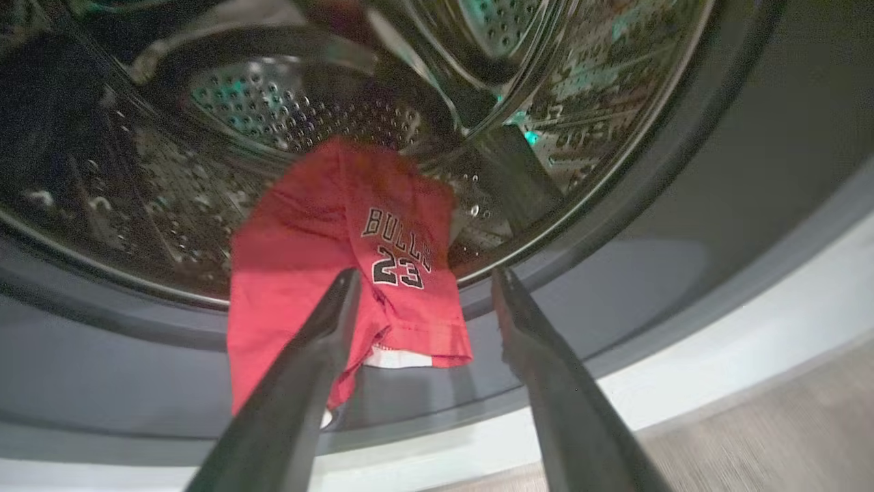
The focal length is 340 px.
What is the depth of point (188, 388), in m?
0.161
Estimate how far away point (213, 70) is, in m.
0.353
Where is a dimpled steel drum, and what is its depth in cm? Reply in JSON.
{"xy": [308, 116], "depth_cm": 41.4}
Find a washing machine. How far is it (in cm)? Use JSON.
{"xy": [752, 313], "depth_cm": 16.3}
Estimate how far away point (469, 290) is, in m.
0.220
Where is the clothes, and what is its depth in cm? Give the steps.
Pixel: (308, 239)
Edges: (231, 281), (449, 266)
Apparent span = sqrt((449 - 231)^2 + (281 - 266)^2) = 219 px
True span: about 13.2 cm
Depth = focal length * true span / apparent span = 340 * 13.2 / 219 = 20.5 cm
